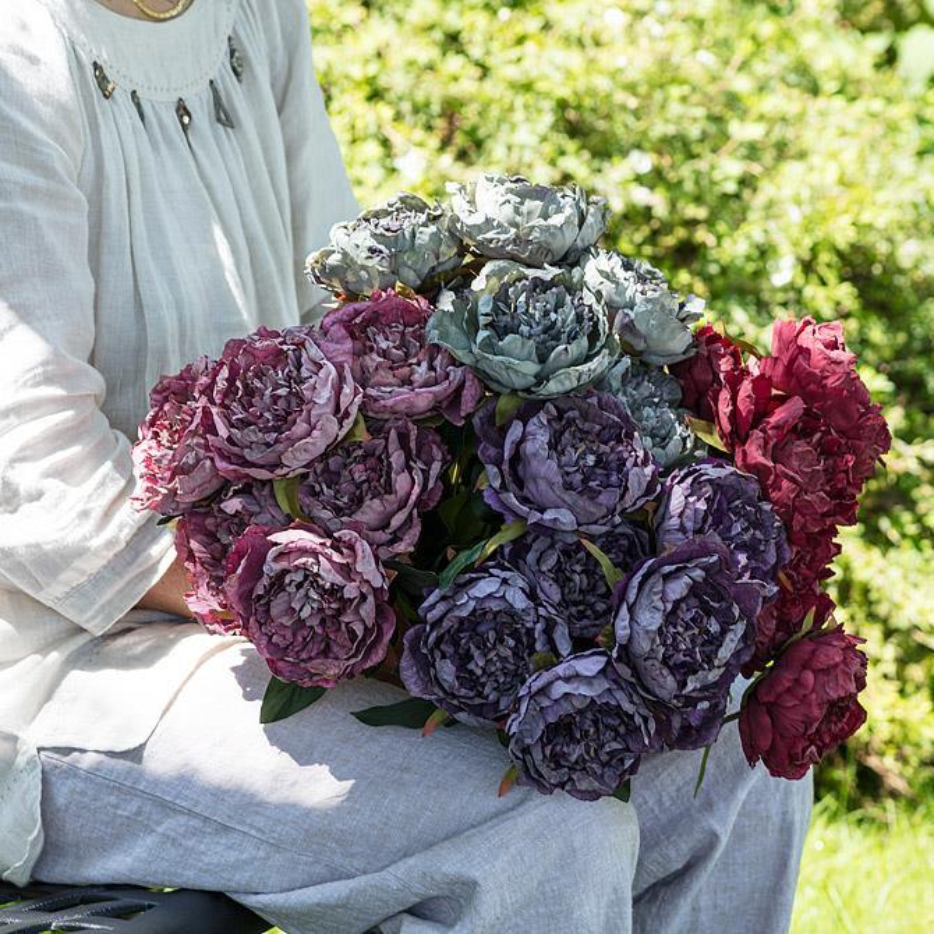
> gripper aperture needed for the purple peony seen at (686,633)?
Roughly 0.09 m
> How far would I have to move to get from the cut flower arrangement seen at (524,492) to the dark red peony seen at (805,703) in a straight line?
Roughly 0.23 m
> Compute the real length of the dark red peony seen at (805,703).
Roughly 0.11 m
> I'm about to grab the cut flower arrangement seen at (524,492). How wide is it?
Roughly 0.50 m
> Quick one: depth of the dark red peony seen at (805,703)?
Roughly 1.41 m
> Measure the purple peony seen at (686,633) to the green leaf seen at (397,714), straight line.
Roughly 0.24 m
